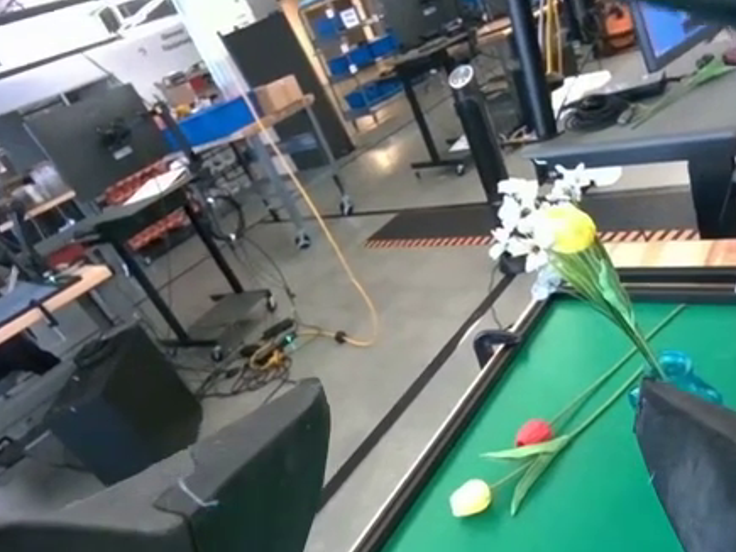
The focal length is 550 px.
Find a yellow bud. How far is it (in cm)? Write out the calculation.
Position in the image: (472, 498)
Opposite edges: (450, 509), (489, 489)
Size in the image = sqrt((489 - 450)**2 + (509 - 489)**2) = 44 px
Real size ~ 5.0 cm
Distance = focal length * real size / size in the image = 550 * 5.0 / 44 = 62.5 cm
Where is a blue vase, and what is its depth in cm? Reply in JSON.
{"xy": [675, 361], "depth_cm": 53.1}
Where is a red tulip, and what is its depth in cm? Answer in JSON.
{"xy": [537, 430], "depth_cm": 66.2}
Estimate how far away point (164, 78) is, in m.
5.508
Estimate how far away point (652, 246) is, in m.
0.944
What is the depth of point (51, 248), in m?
2.938
